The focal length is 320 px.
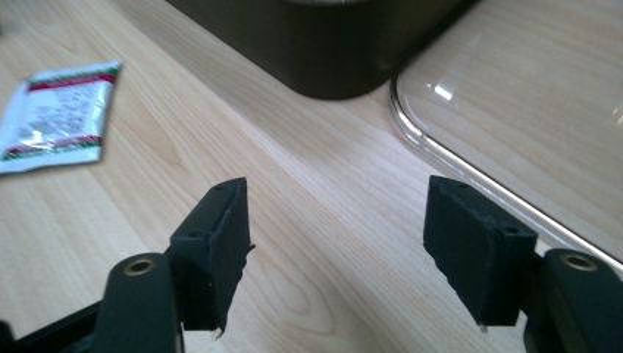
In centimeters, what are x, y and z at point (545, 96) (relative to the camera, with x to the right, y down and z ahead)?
(13.4, -4.6, 18.0)

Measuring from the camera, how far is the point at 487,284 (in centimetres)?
7.1

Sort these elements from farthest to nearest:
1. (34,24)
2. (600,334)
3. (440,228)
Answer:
(34,24), (440,228), (600,334)

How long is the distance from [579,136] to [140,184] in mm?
237

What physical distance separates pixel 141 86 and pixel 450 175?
0.198 m

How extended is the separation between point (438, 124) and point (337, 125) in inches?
2.21

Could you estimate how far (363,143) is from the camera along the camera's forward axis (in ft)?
0.576

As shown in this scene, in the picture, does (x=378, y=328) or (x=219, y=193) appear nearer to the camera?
(x=219, y=193)

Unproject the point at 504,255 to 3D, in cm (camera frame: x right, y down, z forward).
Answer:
(4.2, 1.7, 6.8)

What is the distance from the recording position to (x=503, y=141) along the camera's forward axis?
169 mm

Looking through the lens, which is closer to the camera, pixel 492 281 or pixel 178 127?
pixel 492 281

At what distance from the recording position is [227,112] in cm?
19.3

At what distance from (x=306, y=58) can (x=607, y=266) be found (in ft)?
0.470

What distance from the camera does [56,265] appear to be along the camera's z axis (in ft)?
0.515

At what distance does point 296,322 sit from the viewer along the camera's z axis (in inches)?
5.39

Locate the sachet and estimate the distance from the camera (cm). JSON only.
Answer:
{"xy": [58, 119], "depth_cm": 19.4}

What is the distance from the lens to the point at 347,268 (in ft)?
0.478

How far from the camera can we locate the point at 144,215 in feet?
0.543
